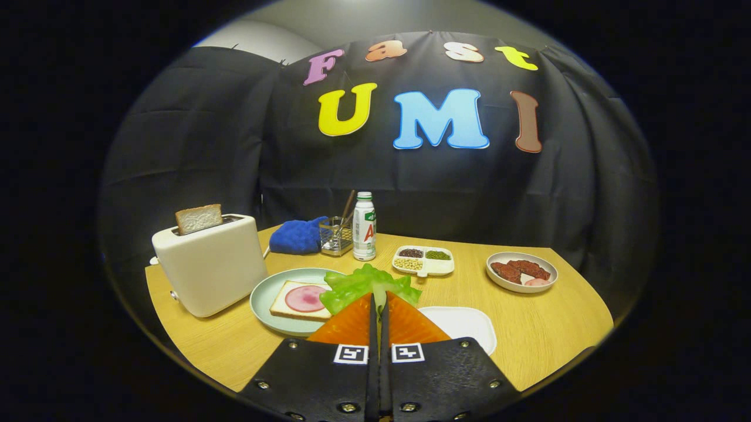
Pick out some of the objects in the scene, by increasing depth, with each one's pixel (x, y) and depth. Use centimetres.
1. white bread slice: [279, 308]; 25.0 cm
2. white divided dish: [457, 322]; 25.2 cm
3. light green plate: [264, 294]; 28.4 cm
4. pink ham slice: [302, 299]; 28.5 cm
5. red meat: [508, 272]; 37.5 cm
6. red meat: [527, 267]; 38.5 cm
7. white divided dish: [430, 267]; 45.4 cm
8. white bowl: [502, 257]; 46.9 cm
9. white bottle: [364, 217]; 49.4 cm
10. blue cloth: [293, 237]; 53.0 cm
11. wire utensil basket: [336, 239]; 54.9 cm

